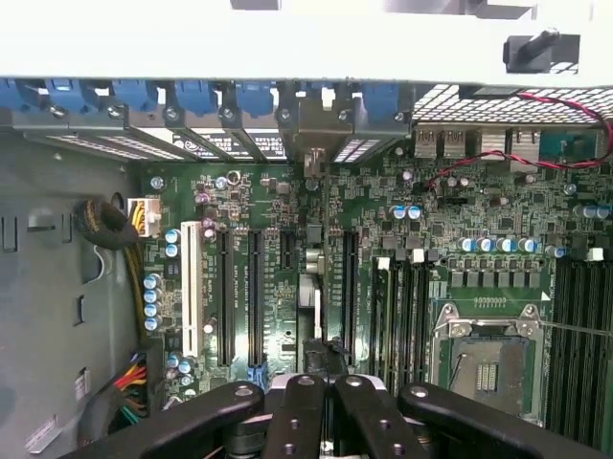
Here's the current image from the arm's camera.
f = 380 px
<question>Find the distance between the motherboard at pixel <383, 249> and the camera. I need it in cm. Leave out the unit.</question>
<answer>24.6</answer>
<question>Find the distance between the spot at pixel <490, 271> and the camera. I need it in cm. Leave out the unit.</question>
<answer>25.0</answer>
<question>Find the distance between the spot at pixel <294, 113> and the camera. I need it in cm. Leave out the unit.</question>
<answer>13.5</answer>
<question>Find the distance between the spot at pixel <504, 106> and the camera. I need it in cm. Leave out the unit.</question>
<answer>17.1</answer>
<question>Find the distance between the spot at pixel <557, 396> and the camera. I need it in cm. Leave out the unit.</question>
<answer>25.6</answer>
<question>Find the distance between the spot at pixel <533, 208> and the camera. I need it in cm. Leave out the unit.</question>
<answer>24.8</answer>
